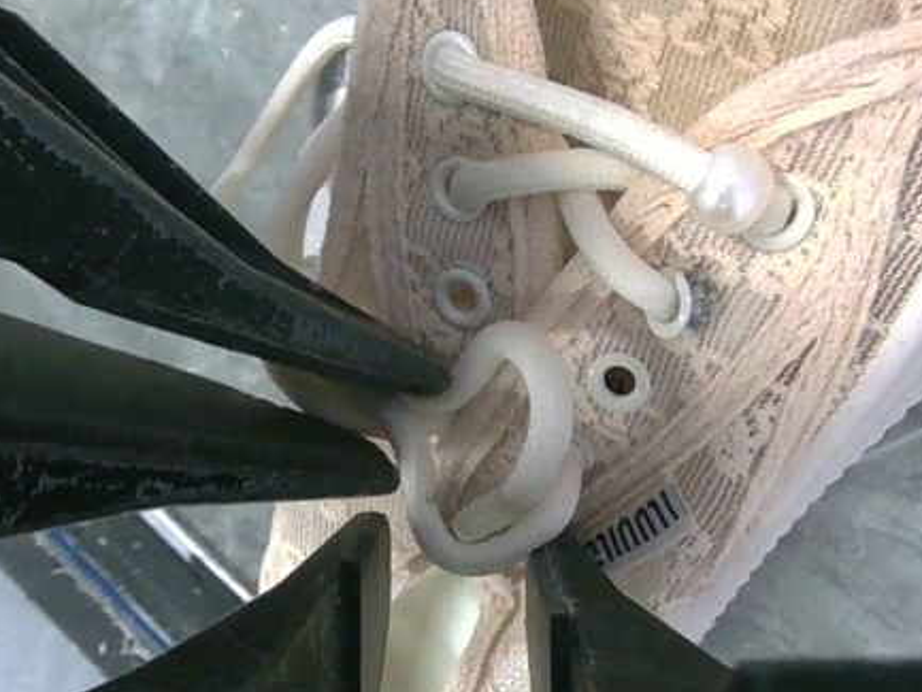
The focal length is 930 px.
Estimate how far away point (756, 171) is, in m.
0.099
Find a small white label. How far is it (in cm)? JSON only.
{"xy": [654, 520], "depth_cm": 12.9}
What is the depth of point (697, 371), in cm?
11.6
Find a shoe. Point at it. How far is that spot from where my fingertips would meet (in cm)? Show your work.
Where the fingertips would meet: pixel (457, 538), depth: about 14.9 cm
Shoe: pixel (844, 94), depth: about 9.5 cm
Forward = object depth - fingertip depth = 9.5 - 14.9 = -5.4 cm
Right of the fingertips: about 4.2 cm
Down from the fingertips: about -5.2 cm
Straight-line distance = sqrt(forward^2 + right^2 + down^2) = sqrt((-5.4)^2 + 4.2^2 + (-5.2)^2) = 8.6 cm
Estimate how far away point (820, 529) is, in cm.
17.2
